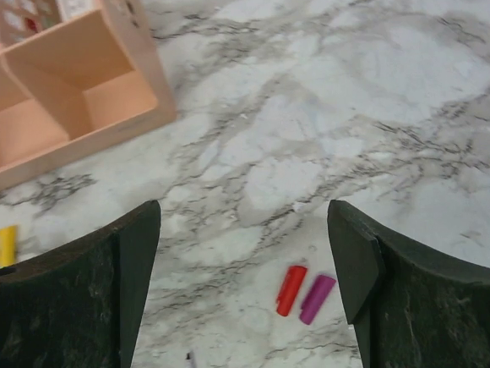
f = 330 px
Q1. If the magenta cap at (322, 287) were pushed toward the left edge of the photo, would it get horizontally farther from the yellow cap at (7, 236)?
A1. no

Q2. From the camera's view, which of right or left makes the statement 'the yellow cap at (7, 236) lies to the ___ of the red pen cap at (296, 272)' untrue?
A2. right

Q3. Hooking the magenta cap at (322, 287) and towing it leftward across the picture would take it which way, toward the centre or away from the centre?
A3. toward the centre

